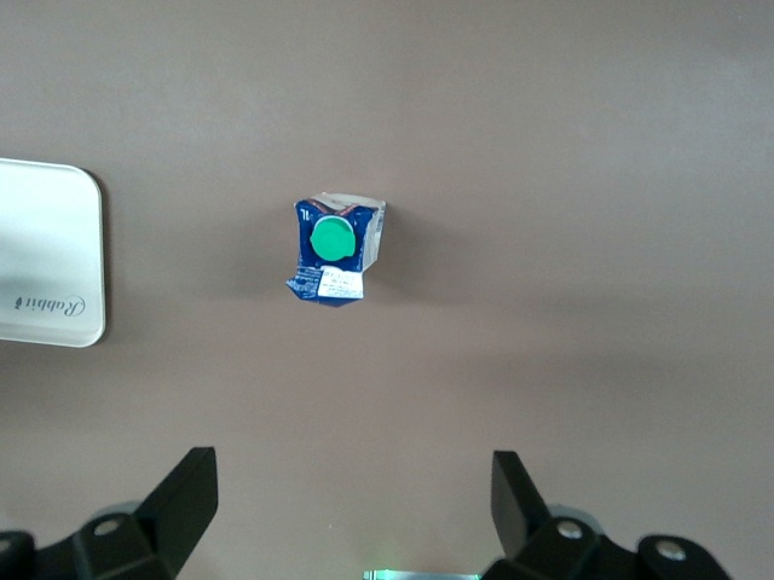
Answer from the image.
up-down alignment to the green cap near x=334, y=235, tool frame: Up: 8 cm
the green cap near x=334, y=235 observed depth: 36 cm
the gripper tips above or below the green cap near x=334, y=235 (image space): Below
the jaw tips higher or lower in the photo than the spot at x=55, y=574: Higher
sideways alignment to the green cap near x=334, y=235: Left: 3 cm
